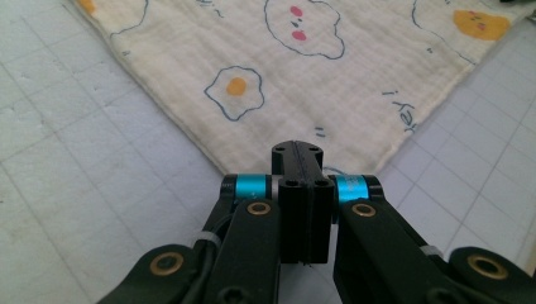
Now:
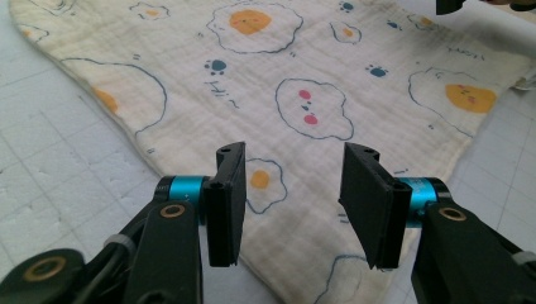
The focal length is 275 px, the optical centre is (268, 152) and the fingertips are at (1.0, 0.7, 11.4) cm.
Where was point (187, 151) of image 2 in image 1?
[165, 57]
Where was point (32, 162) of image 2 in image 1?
[13, 67]
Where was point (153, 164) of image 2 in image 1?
[130, 68]
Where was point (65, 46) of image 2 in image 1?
out of view
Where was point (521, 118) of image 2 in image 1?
[534, 50]
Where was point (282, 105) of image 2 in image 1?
[270, 17]
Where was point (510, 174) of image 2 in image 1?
[520, 110]
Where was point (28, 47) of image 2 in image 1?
out of view
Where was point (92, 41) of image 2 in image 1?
out of view
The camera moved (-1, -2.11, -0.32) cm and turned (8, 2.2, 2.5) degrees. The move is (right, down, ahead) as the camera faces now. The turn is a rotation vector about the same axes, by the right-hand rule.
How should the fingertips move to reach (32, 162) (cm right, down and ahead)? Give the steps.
Same point in image 1: (13, 67)
Lens distortion: small
Without the rotation = (13, 67) rotated by (-8, -2.2, -2.5) degrees = (-2, 117)
Parallax in y = 117 − 162 = -45 px
Pixels from centre = 117 − 152 = -35 px
Depth = (focal length × move down − pixels from centre × move ahead) / parallax = (275 × (-2.11) − (-35) × (-0.32)) / (-45) = (-580.25 − 11.2) / (-45) = -591.45 / (-45) = 13.1 cm
Right of the camera ≈ -11.4 cm
Down from the camera ≈ 0.5 cm
Offset = (right, down, depth) − fingertips = (-11.4, 0.5, 13.1) − (1.0, 0.7, 11.4) = (-12.4, -0.2, 1.7) cm
Between the fingers? no
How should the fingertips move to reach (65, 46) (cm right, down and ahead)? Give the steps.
Same point in image 1: out of view, so can't triangulate
Depth ≈ 17.8 cm
Right of the camera ≈ -13.3 cm
Down from the camera ≈ -6.9 cm
Offset = (right, down, depth) − fingertips = (-13.3, -6.9, 17.8) − (1.0, 0.7, 11.4) = (-14.3, -7.6, 6.4) cm
Between the fingers? no
